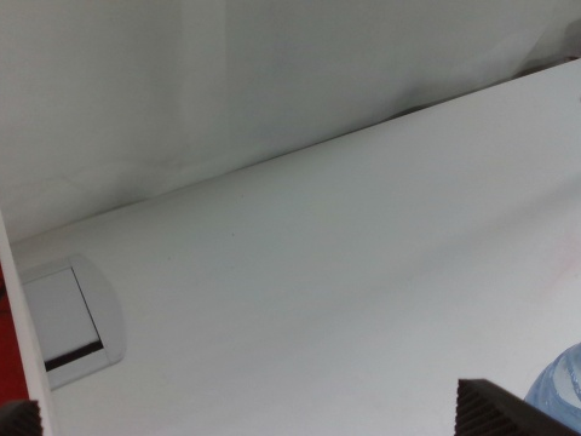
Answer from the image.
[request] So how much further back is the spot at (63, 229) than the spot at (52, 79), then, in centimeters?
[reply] Roughly 9 centimetres farther from the camera.
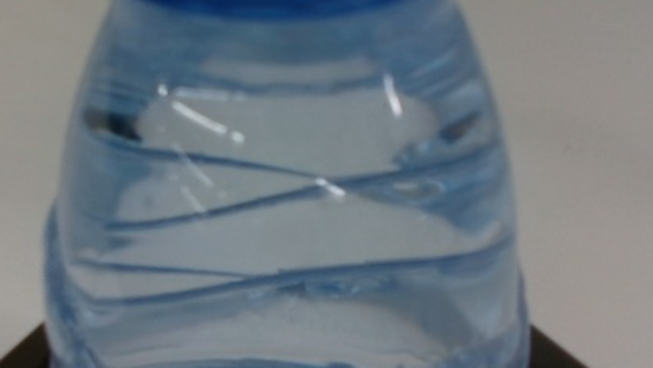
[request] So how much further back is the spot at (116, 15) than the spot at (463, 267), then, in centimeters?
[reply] Roughly 6 centimetres farther from the camera.
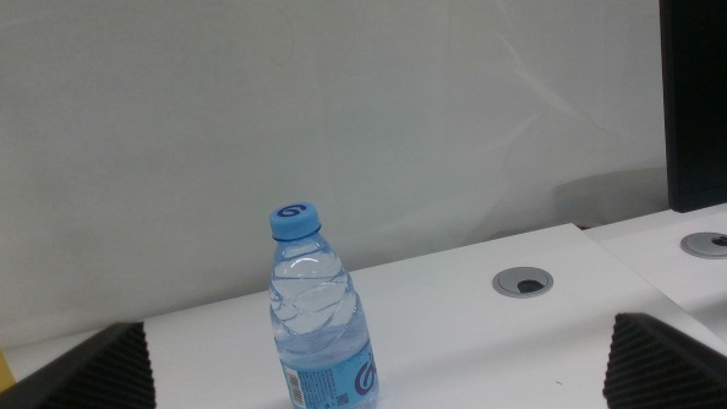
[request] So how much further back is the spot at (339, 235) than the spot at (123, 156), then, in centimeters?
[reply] Roughly 9 centimetres farther from the camera.
